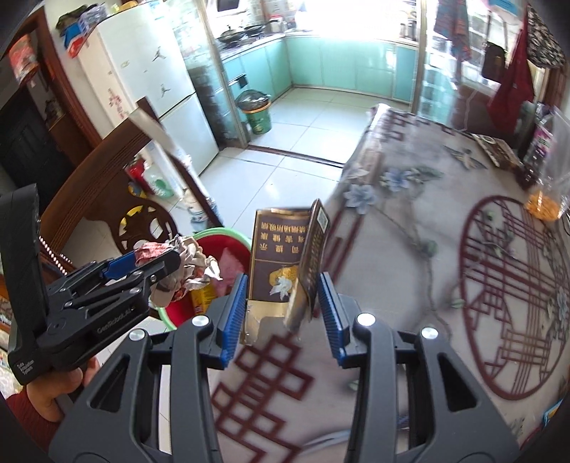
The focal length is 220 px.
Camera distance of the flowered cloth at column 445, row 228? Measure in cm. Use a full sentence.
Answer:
The z-distance from the camera to the flowered cloth at column 445, row 228 is 29.6cm.
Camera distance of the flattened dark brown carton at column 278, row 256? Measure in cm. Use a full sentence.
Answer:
In this image, the depth of the flattened dark brown carton at column 278, row 256 is roughly 12.5cm.
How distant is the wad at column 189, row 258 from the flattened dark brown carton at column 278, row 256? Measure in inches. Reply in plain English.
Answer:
Straight-line distance, the flattened dark brown carton at column 278, row 256 to the wad at column 189, row 258: 4.4in.
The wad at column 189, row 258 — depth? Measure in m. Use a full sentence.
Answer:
Along the camera's viewing axis, the wad at column 189, row 258 is 0.193m out.
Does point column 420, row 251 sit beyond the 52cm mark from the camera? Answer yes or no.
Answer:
No.
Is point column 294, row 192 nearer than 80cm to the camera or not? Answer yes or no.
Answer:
No.
